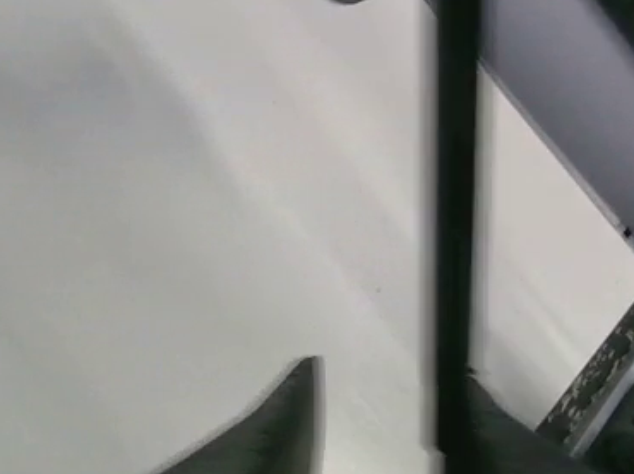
### At what distance from the camera does the spot at pixel <206, 120> appear? (in cm) Reply in plain English.
It's 51.8 centimeters away.

### How far from the camera would you say the spot at pixel <251, 139> is? (in cm) Reply in plain English.
Looks like 52.7 centimeters.

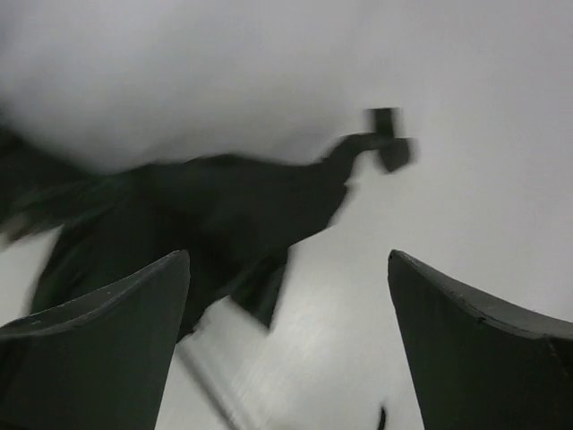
### At what distance from the camera does the spot at pixel <174, 373> appear? (in cm) Reply in plain English.
It's 31.4 centimeters away.

### How far from the camera would you say the spot at pixel <337, 387> is? (in cm) Reply in plain English.
Looks like 33.1 centimeters.

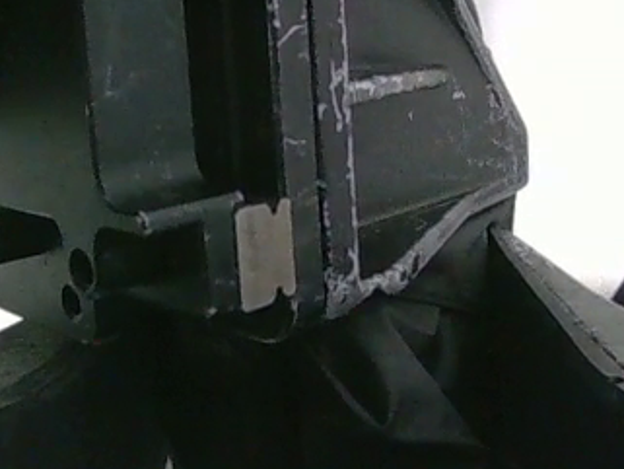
### At what distance from the camera does the spot at pixel <72, 224> appear? (in cm) Reply in plain English.
It's 7.7 centimeters away.

### How far from the camera would you say the spot at pixel <47, 141> is? (in cm) Reply in plain English.
Looks like 7.5 centimeters.

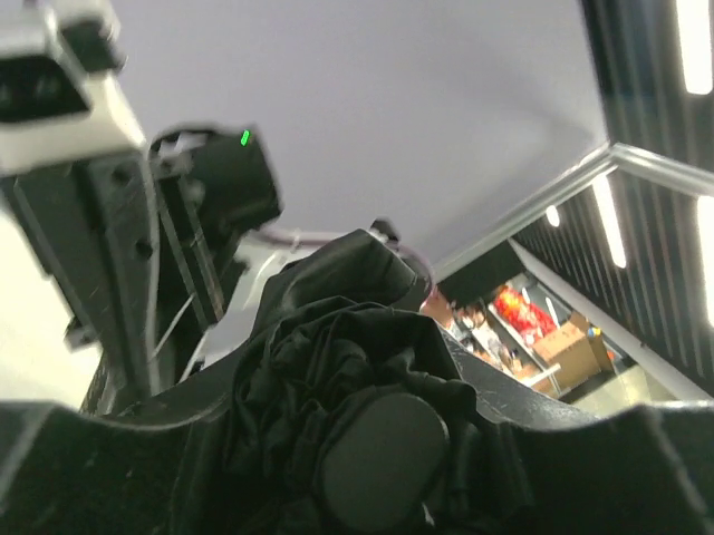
### At what distance from the camera does the spot at pixel <289, 360> appear? (in cm) Reply in plain English.
It's 8.6 centimeters away.

### How far from the camera would you say the spot at pixel <427, 39> is? (in cm) Reply in plain English.
Looks like 71.1 centimeters.

